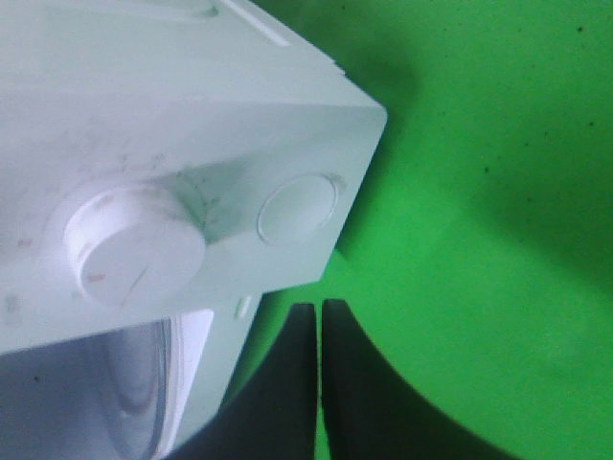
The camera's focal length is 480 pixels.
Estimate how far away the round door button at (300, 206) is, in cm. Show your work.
Physical span ≈ 3.4 cm
Edges: (265, 242), (328, 179)
Span in the image = √((328 − 265)² + (242 − 179)²) = 89 px
Depth = focal length × physical span / span in the image = 480 × 3.4 / 89 = 18.3 cm
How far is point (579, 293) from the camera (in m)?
0.138
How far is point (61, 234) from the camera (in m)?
0.134
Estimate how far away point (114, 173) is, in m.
0.131
